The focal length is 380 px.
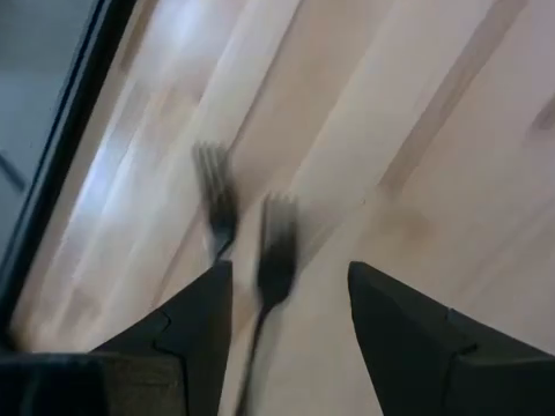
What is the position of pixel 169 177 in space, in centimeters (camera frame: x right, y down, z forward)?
(-7.8, -2.2, 26.5)

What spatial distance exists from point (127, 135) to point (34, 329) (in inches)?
8.28

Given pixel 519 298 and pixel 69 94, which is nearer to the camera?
pixel 519 298

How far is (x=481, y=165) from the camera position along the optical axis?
0.183 metres

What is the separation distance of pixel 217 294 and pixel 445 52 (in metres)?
0.174

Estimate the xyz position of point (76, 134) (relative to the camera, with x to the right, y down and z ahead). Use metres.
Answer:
(-0.167, -0.061, 0.303)

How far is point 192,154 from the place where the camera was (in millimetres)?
256

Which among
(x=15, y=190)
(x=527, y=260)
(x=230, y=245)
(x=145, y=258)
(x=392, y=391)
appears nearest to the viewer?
(x=392, y=391)

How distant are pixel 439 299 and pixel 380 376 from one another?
4.69 inches

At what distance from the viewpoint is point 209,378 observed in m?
0.076

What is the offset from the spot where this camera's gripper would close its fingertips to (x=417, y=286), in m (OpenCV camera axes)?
(0.067, 0.020, 0.085)

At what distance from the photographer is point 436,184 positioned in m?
0.191

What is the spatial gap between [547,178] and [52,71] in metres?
1.989

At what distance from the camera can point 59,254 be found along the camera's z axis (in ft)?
1.047

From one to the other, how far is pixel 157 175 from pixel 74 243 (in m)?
0.109

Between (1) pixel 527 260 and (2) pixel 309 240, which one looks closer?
(1) pixel 527 260

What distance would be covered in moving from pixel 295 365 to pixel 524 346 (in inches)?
6.99

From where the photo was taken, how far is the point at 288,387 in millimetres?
225

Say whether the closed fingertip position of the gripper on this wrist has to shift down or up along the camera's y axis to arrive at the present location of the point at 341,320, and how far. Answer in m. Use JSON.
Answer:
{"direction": "down", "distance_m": 0.043}

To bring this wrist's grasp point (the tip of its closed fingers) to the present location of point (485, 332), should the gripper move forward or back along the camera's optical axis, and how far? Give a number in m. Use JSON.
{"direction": "back", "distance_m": 0.042}

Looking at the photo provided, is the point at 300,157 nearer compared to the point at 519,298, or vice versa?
the point at 519,298

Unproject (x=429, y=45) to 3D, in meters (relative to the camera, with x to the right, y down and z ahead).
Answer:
(0.076, -0.082, 0.193)

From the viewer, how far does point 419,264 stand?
0.637 ft

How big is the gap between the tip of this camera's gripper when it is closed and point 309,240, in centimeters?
11.1

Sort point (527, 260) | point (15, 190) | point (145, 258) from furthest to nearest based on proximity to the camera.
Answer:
point (15, 190), point (145, 258), point (527, 260)

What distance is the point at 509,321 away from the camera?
0.583 feet

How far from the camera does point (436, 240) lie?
19.1 cm
